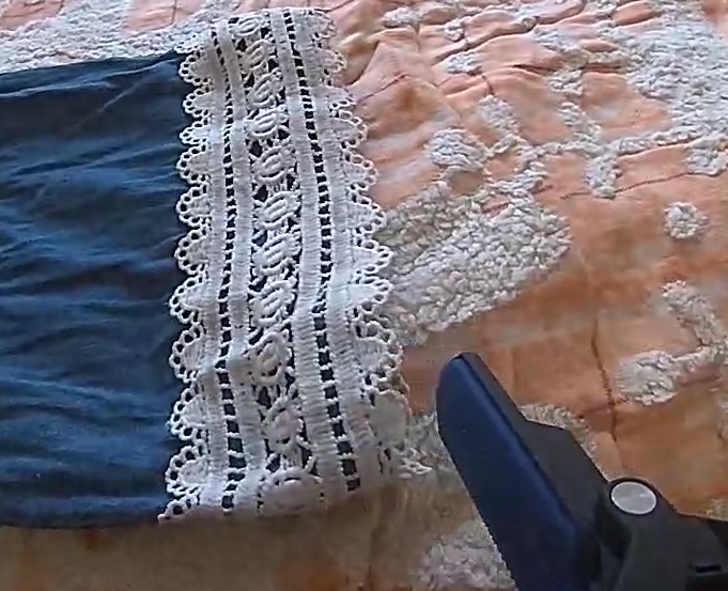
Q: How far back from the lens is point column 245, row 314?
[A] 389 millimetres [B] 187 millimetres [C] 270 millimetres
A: B
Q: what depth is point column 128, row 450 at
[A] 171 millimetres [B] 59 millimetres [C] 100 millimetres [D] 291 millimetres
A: A
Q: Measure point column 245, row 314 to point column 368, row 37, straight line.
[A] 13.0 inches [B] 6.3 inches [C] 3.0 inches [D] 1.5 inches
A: B
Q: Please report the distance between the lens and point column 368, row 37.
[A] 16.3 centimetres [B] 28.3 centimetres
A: B
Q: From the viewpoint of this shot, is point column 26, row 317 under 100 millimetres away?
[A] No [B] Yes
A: A
